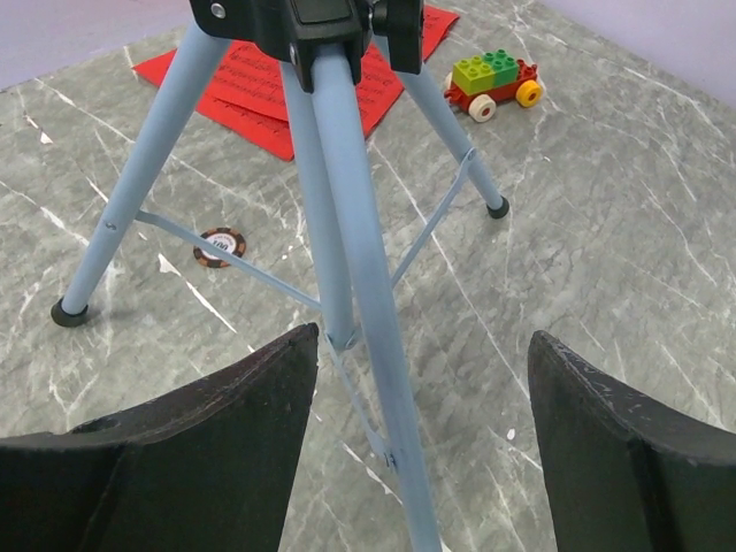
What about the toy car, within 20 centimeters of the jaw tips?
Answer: Nope
